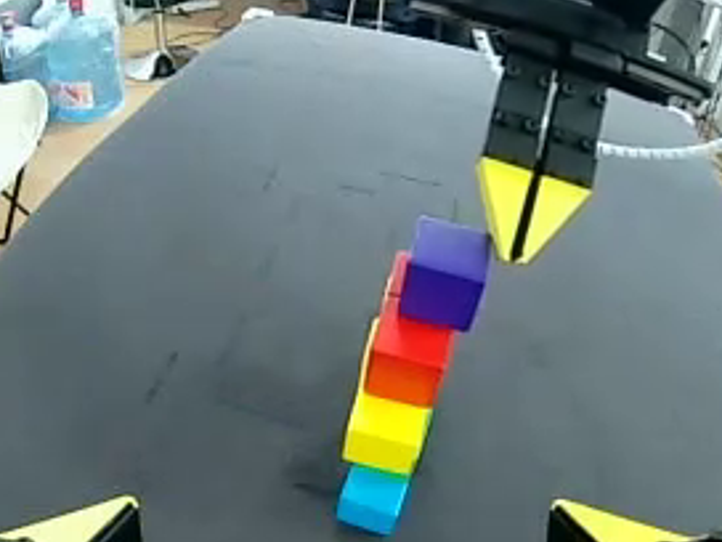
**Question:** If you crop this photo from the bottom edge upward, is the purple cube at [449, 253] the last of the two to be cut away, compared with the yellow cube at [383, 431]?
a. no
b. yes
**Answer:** b

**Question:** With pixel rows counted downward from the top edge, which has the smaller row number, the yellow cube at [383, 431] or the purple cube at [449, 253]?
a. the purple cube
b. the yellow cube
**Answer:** a

